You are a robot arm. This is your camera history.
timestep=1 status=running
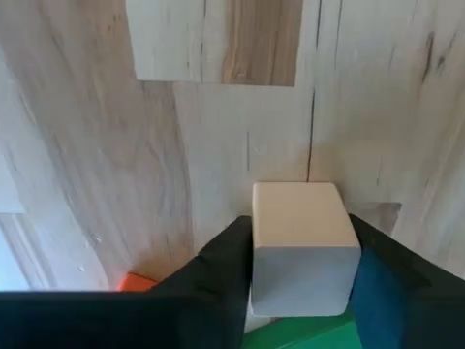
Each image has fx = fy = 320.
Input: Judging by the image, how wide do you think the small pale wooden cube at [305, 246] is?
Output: 29 mm
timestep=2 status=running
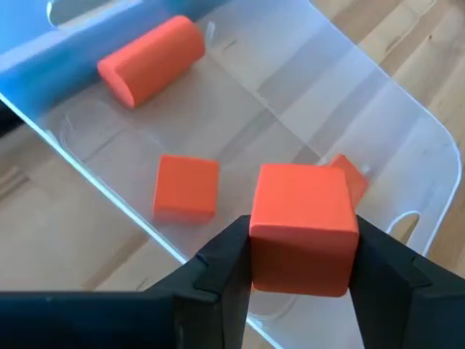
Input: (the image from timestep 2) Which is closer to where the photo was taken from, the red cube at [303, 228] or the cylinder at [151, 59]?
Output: the red cube
